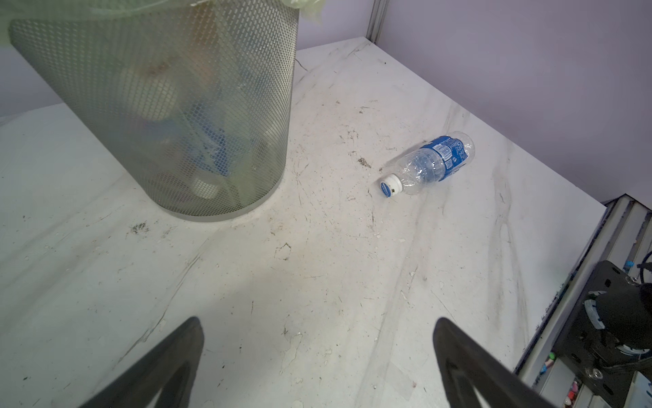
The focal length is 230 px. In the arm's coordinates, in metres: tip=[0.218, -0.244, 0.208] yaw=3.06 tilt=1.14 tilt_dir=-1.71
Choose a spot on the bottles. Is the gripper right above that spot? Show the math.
Bottles: at (208, 149)
Spot straight below the gripper: (299, 368)
Gap right in the image ≈ -0.104 m
Gap up in the image ≈ 0.157 m
Image right, in the arm's axes = (cos(yaw), sin(yaw)) = (cos(3.06), sin(3.06)) = (-0.997, 0.082)
Image up, in the arm's axes = (-sin(yaw), cos(yaw)) = (-0.082, -0.997)
Move = gap right · image right + gap up · image up = -0.104 · (-0.997, 0.082) + 0.157 · (-0.082, -0.997) = (0.091, -0.165) m
Goal = tip + move = (0.218, -0.244) + (0.091, -0.165) = (0.309, -0.409) m
Length of the move = √(0.091² + (-0.165)²) = 0.188 m
Lined up (within 0.02 m)? 0.188 ≥ 0.02, so no
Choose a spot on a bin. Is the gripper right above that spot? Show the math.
Bin: at (197, 106)
Spot straight below the gripper: (299, 368)
Gap right in the image ≈ -0.100 m
Gap up in the image ≈ 0.152 m
Image right, in the arm's axes = (cos(yaw), sin(yaw)) = (cos(3.06), sin(3.06)) = (-0.997, 0.082)
Image up, in the arm's axes = (-sin(yaw), cos(yaw)) = (-0.082, -0.997)
Move = gap right · image right + gap up · image up = -0.100 · (-0.997, 0.082) + 0.152 · (-0.082, -0.997) = (0.087, -0.160) m
Goal = tip + move = (0.218, -0.244) + (0.087, -0.160) = (0.305, -0.404) m
Length of the move = √(0.087² + (-0.160)²) = 0.182 m
Lined up (within 0.02 m)? 0.182 ≥ 0.02, so no
